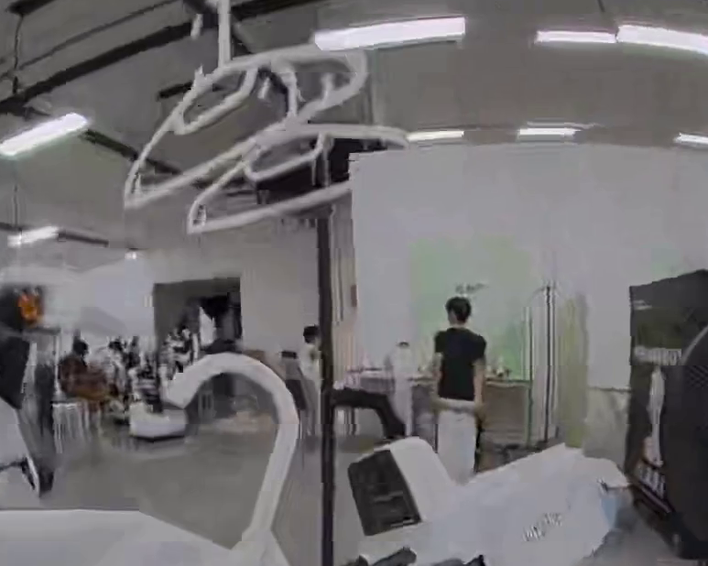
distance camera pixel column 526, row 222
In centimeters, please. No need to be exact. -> 456 centimeters.
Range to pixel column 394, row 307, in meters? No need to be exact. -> 5.00 meters.
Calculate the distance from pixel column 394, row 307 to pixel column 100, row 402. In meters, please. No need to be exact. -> 3.57 meters.
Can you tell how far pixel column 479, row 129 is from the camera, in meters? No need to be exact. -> 4.94 meters.
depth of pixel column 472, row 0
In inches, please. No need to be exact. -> 154 inches.
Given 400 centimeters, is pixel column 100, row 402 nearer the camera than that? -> No.
